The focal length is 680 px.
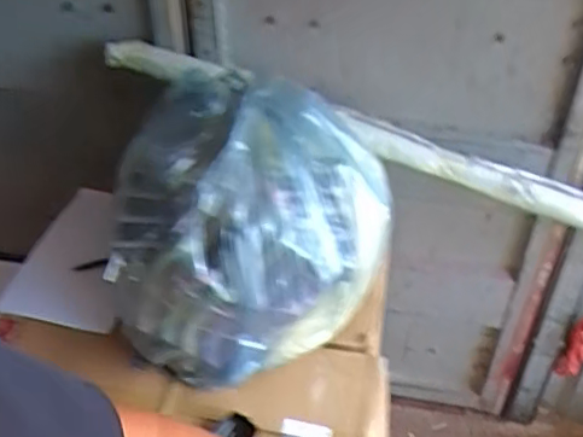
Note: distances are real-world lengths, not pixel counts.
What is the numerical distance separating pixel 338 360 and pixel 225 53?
0.538 m

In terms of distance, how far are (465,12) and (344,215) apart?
425mm

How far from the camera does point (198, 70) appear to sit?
2.878 ft

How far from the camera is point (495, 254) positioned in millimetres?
1263

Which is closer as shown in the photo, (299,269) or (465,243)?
(299,269)

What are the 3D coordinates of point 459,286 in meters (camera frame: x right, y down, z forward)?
(0.327, 0.133, 1.325)

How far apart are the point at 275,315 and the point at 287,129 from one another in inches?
9.06

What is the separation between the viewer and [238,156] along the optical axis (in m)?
0.813

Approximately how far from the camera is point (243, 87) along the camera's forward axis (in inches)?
32.92

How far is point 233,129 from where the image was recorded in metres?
0.840

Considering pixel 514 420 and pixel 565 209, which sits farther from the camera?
pixel 514 420

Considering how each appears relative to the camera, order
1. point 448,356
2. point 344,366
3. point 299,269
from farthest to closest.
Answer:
1. point 448,356
2. point 344,366
3. point 299,269

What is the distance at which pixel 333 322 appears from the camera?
97.1cm

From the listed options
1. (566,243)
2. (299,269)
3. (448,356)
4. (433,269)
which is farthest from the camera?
(448,356)

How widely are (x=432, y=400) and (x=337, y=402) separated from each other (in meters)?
0.544

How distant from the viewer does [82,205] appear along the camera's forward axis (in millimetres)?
1145

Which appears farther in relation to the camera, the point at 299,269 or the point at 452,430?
the point at 452,430

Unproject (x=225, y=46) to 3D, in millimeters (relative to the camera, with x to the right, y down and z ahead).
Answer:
(-109, -283, 1119)

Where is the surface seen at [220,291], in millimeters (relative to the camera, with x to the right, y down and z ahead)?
(-87, 89, 829)

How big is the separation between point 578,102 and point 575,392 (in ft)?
2.339

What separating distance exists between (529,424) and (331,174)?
3.206 ft

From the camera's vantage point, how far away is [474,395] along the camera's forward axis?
1.506 m

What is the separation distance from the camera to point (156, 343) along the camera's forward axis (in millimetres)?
919
